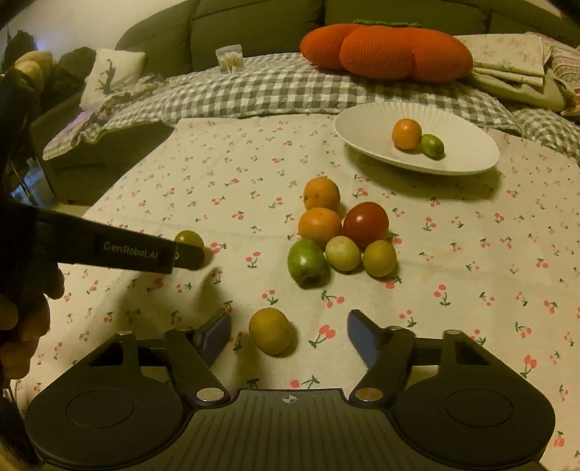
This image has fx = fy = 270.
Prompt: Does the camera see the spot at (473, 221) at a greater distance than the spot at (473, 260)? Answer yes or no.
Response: Yes

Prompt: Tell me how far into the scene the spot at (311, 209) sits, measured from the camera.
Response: Its depth is about 21.7 centimeters.

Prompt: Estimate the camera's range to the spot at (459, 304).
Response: Depth: 16.3 centimeters.

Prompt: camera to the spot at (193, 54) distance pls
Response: 87.2 centimeters from the camera.

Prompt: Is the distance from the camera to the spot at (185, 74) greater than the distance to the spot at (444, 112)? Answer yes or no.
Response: Yes

